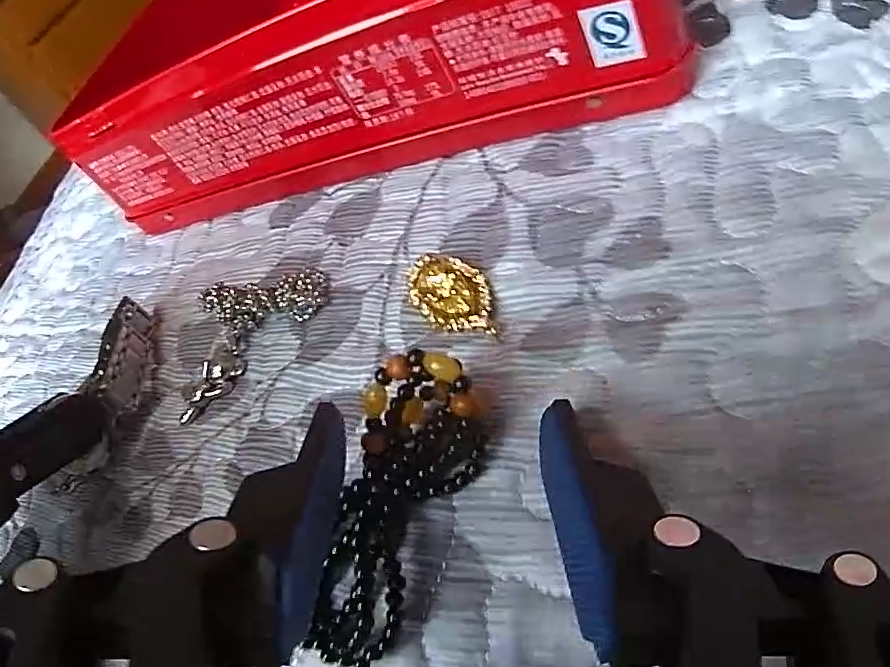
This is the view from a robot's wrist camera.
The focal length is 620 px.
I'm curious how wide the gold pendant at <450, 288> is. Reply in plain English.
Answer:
Just about 0.9 inches.
